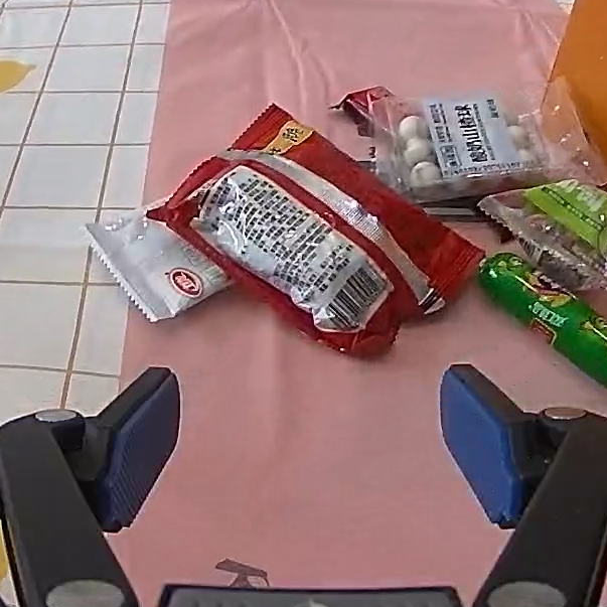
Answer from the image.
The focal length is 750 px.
### If you scanned the image starting at its left edge, which would you reach last, the green sausage-shaped stick @ (569, 322) or the white sachet @ (161, 272)?
The green sausage-shaped stick

### In the camera image, the light green packet @ (574, 226) is absent from which side of the white sachet @ (161, 272): right or left?
Left

